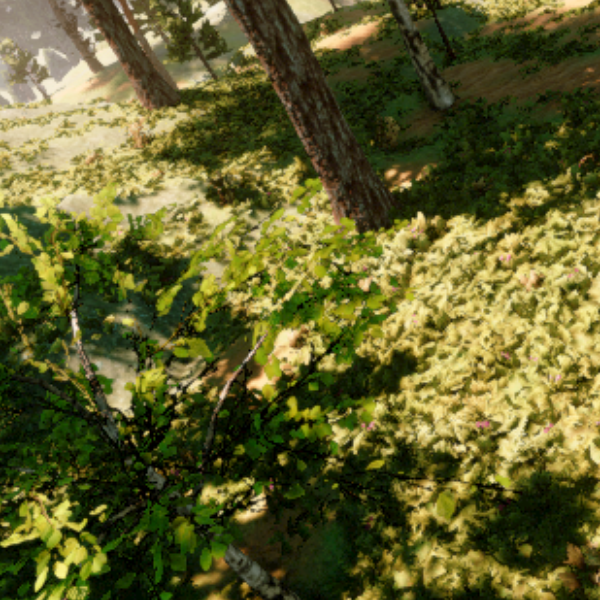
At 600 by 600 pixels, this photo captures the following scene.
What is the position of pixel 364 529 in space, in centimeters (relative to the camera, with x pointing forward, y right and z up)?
(760, 80, -253)

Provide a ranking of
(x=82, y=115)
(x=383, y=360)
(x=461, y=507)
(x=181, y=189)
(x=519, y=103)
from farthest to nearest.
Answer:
(x=82, y=115) → (x=181, y=189) → (x=519, y=103) → (x=383, y=360) → (x=461, y=507)

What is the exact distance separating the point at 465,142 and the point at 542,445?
768 cm

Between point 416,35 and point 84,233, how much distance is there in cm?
1123

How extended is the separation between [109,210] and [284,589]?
13.0 feet

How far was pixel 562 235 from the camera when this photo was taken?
938 cm

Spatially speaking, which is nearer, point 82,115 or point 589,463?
point 589,463

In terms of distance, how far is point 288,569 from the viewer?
7.82m

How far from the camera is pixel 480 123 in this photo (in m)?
13.7

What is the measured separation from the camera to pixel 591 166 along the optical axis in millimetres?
9945

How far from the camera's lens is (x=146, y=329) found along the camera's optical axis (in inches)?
489

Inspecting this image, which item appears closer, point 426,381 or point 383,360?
point 426,381

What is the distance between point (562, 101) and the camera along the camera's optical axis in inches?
466

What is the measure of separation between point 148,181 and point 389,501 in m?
10.5

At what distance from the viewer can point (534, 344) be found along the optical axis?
8060 millimetres

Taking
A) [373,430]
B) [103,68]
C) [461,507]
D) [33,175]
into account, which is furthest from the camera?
[103,68]

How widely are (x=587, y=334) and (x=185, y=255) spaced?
8.51m

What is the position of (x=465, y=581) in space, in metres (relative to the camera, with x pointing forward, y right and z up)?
(6.51, 1.68, -2.71)

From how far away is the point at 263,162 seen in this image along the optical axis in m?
15.7

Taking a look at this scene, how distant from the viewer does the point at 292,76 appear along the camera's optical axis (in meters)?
10.4

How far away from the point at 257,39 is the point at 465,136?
5680 mm

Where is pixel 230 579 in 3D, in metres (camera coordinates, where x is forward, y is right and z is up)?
(8.06, -0.70, -3.11)

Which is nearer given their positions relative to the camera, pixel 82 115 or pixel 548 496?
pixel 548 496
